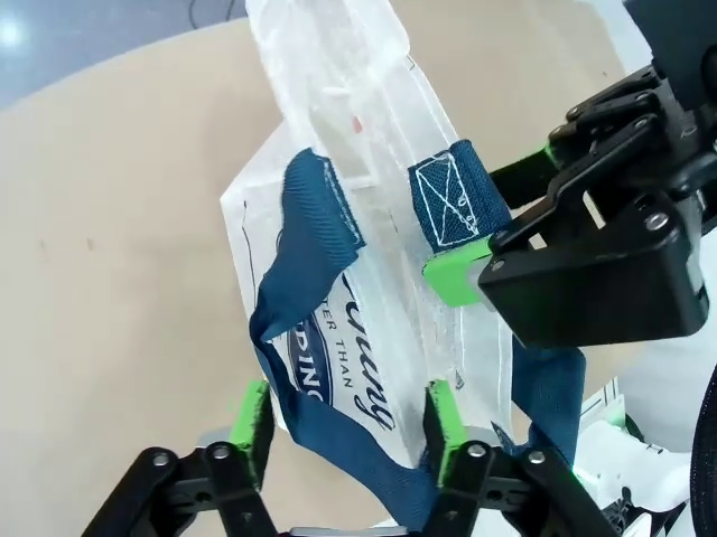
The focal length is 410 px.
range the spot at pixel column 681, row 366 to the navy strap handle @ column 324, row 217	132.0 centimetres
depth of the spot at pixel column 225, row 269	37.5 centimetres
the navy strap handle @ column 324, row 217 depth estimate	13.5 centimetres
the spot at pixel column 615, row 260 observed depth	8.1 centimetres
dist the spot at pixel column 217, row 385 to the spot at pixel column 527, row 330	33.6 centimetres
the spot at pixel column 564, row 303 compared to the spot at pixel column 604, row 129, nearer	the spot at pixel column 564, row 303
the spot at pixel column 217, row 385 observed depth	37.5 centimetres
